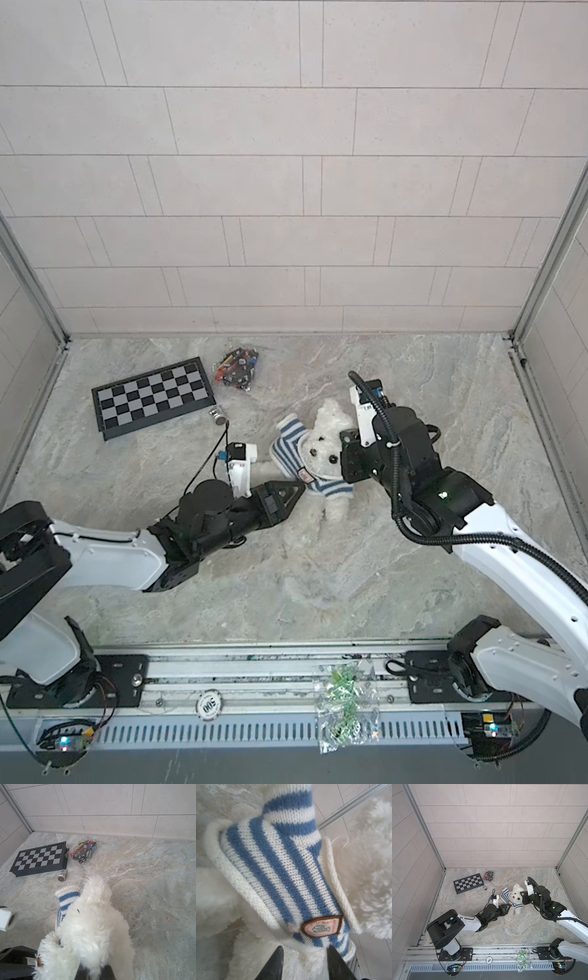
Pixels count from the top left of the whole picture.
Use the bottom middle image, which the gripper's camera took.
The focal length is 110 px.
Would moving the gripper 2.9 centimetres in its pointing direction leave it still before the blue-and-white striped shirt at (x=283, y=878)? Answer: no
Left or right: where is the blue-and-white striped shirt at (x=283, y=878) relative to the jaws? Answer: Left!
